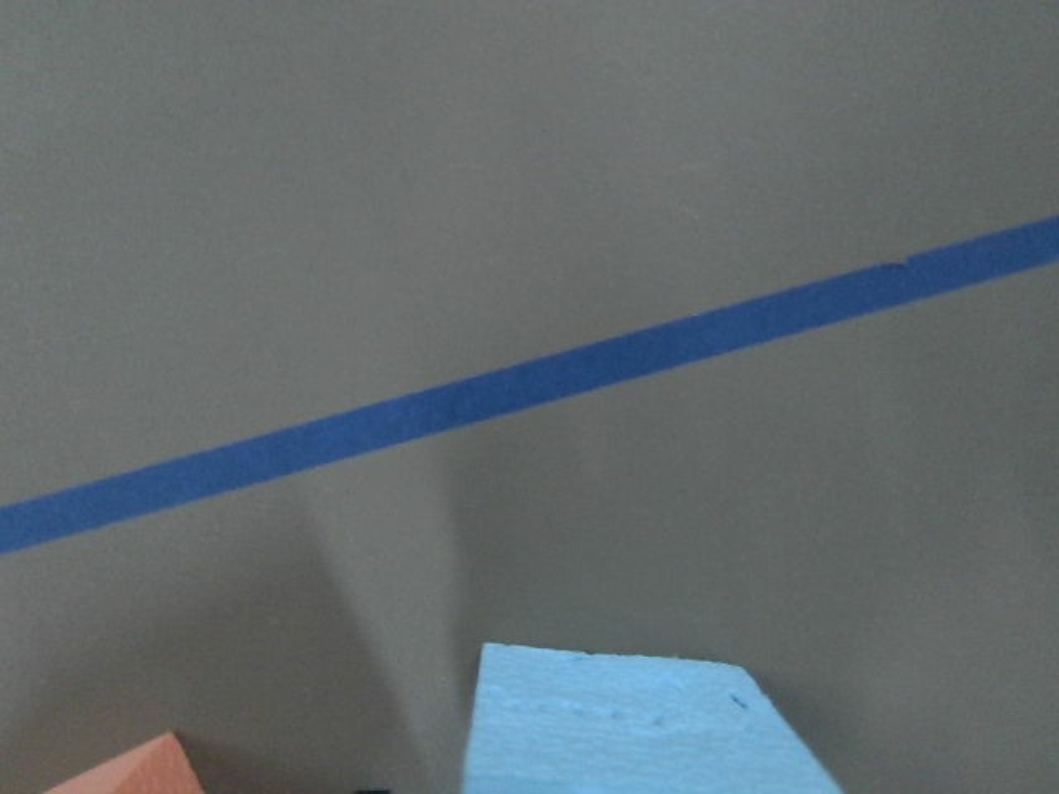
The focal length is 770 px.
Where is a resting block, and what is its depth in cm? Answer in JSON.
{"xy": [568, 723], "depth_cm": 13.5}
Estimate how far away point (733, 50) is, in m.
0.170
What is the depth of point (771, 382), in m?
0.172
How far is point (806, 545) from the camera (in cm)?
17.4
